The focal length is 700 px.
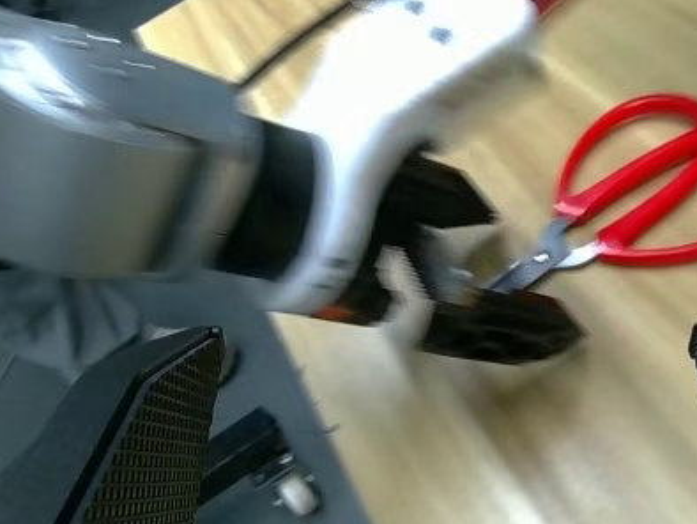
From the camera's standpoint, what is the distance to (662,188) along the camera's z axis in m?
0.29

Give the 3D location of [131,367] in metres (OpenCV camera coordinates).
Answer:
(-0.025, 0.012, 0.083)

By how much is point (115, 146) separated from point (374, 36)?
83 millimetres

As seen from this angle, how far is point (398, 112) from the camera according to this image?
0.19 meters

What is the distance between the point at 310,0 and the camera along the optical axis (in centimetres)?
47.5

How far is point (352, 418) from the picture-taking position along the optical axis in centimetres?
28.2

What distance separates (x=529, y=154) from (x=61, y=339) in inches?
35.50

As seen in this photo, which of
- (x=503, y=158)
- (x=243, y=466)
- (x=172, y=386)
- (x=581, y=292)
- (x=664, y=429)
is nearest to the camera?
(x=172, y=386)

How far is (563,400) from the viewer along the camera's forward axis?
254 millimetres

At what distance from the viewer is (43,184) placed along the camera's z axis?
16.4 cm

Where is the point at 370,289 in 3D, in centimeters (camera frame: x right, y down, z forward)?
(0.7, 0.9, 22.9)

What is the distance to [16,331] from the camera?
1.02 metres

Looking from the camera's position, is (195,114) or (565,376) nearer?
(195,114)

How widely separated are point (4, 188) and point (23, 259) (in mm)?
19

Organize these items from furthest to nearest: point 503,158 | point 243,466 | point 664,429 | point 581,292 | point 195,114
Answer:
point 243,466
point 503,158
point 581,292
point 664,429
point 195,114

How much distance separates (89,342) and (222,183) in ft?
3.23

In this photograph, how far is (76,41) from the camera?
0.17 metres

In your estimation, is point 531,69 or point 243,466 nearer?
point 531,69

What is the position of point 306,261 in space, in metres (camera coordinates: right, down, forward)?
(-0.012, 0.000, 0.210)

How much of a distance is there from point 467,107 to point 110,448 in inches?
6.07

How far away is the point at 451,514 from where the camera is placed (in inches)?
9.66

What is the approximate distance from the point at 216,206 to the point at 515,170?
0.584ft
